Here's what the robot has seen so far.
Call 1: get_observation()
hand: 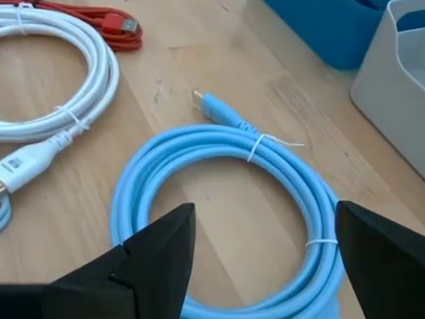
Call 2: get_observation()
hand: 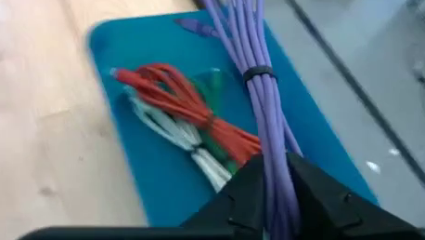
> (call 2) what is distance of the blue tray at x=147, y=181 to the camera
21.7 centimetres
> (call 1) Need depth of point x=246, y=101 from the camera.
27.5 centimetres
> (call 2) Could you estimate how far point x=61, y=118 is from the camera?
22.8 centimetres
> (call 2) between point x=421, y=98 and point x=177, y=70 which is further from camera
Point x=421, y=98
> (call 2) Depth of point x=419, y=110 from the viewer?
151.5 centimetres
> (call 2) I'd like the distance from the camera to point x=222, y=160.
23.0 centimetres
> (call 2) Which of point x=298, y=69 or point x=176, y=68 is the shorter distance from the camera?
Point x=176, y=68
